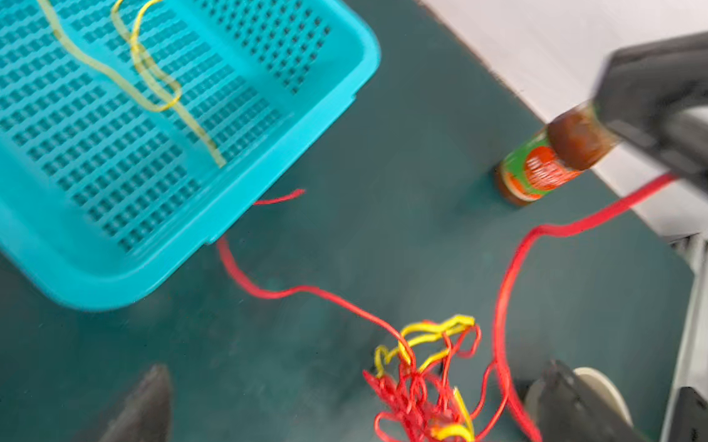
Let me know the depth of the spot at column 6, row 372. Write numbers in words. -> twenty-six centimetres
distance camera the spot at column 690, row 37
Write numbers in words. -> nine centimetres
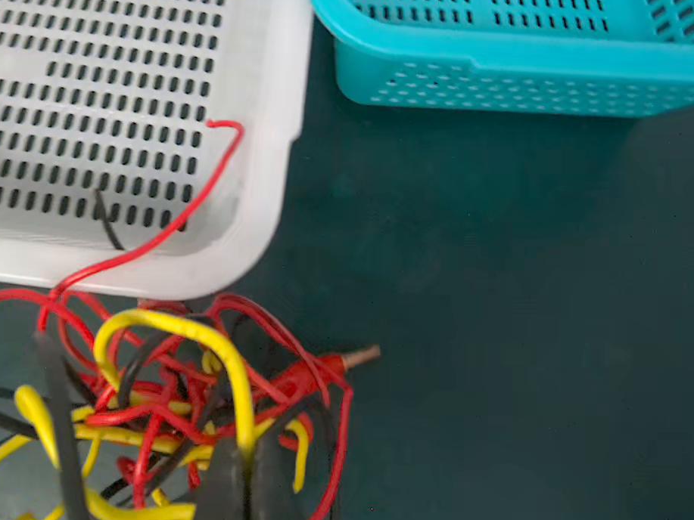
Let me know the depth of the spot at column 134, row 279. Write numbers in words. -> sixteen centimetres
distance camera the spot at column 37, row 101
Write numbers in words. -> twenty-six centimetres
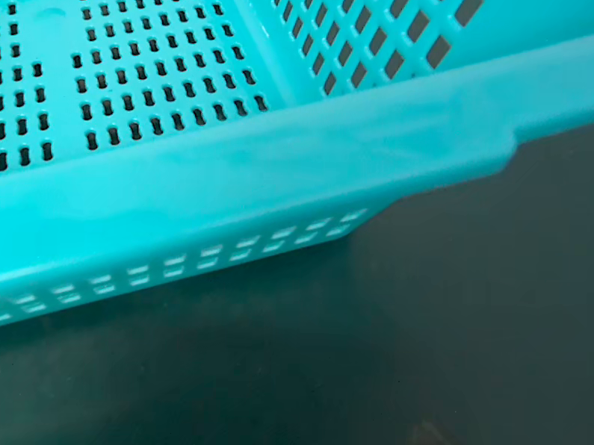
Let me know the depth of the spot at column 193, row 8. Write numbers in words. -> twenty-four centimetres
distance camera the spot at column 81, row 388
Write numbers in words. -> fifteen centimetres
